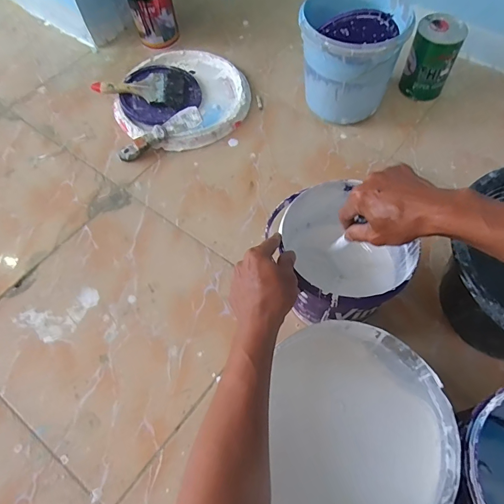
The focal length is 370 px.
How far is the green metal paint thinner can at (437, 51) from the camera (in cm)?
81.8
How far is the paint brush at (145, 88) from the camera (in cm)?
86.0
